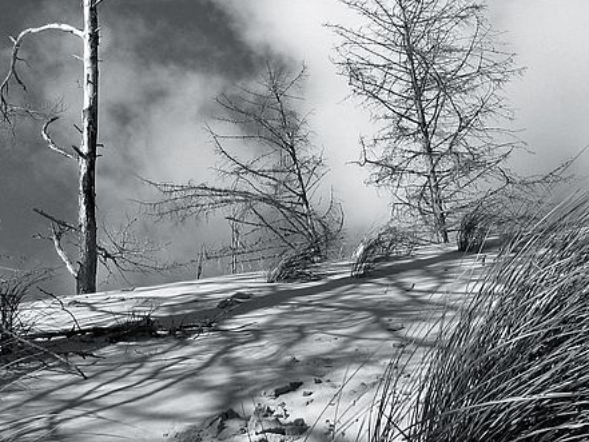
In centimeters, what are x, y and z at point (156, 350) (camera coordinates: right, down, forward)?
(-76, 71, 384)

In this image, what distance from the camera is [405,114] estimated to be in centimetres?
1345

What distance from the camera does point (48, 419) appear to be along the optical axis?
2925 millimetres

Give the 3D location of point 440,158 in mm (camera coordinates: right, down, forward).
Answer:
(2632, -1120, 12966)

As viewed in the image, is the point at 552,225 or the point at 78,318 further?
the point at 78,318

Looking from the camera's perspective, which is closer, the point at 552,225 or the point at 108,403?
the point at 552,225

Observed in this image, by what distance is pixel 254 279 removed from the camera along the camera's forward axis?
6.57 meters

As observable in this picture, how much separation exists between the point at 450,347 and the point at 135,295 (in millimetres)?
4689

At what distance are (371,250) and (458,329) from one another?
175 inches

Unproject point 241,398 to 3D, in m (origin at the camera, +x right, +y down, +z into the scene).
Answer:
(-0.23, 0.76, 2.96)

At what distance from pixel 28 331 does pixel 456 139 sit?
1005 cm

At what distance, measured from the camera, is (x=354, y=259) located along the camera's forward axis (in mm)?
6472

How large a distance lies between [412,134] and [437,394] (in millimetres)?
11792

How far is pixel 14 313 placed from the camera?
14.5ft

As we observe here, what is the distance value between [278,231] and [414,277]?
923 centimetres

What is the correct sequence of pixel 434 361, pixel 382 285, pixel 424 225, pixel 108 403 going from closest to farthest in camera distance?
pixel 434 361, pixel 108 403, pixel 382 285, pixel 424 225

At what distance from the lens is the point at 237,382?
3.14m

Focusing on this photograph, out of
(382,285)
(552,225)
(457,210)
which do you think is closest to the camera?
(552,225)

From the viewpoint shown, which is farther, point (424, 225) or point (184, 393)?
point (424, 225)

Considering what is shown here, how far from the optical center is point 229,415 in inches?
110

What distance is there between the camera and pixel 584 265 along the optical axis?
2.01 metres

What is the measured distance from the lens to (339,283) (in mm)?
5251

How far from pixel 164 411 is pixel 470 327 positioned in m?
1.49
